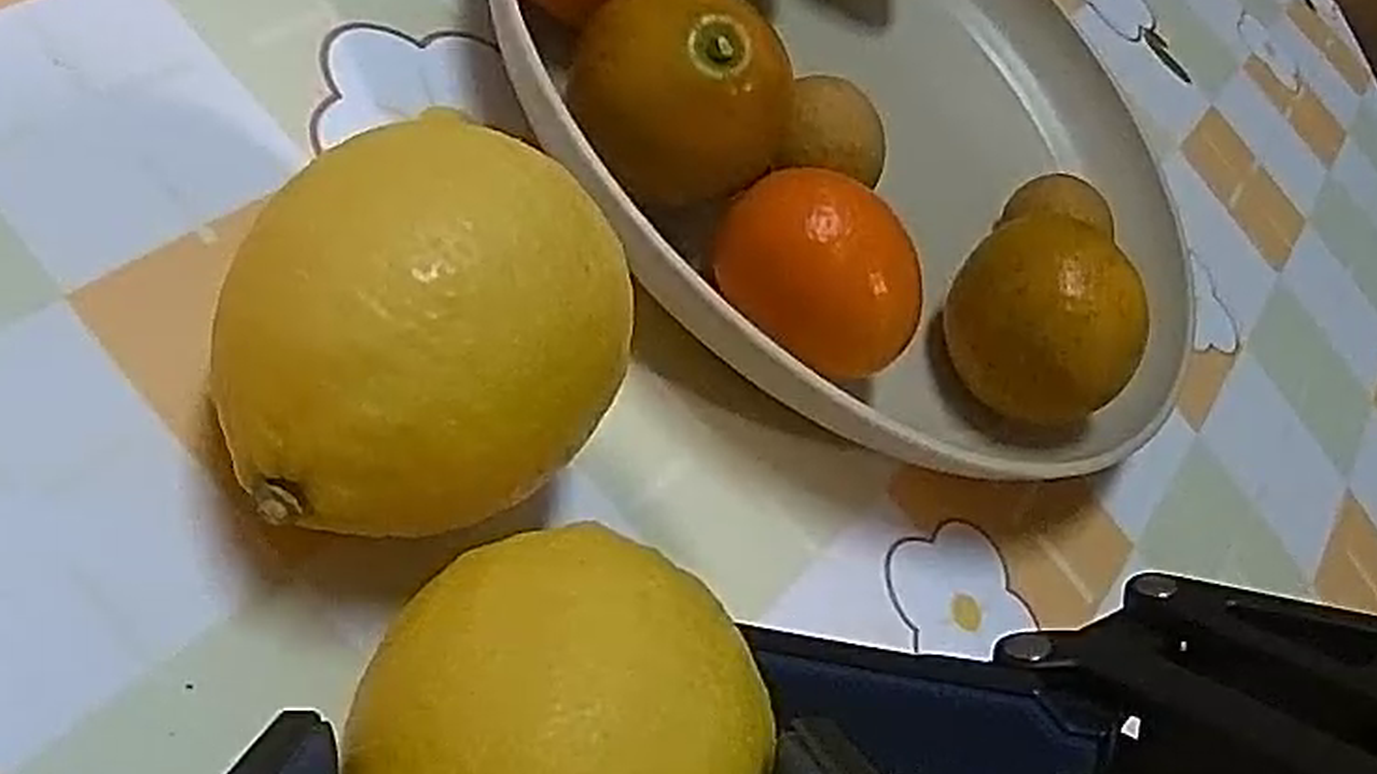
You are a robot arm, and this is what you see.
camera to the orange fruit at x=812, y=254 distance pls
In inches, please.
It's about 9.7 inches away.

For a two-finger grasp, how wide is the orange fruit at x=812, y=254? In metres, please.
I'd say 0.041 metres.

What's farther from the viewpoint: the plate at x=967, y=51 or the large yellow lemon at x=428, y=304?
I think the plate.

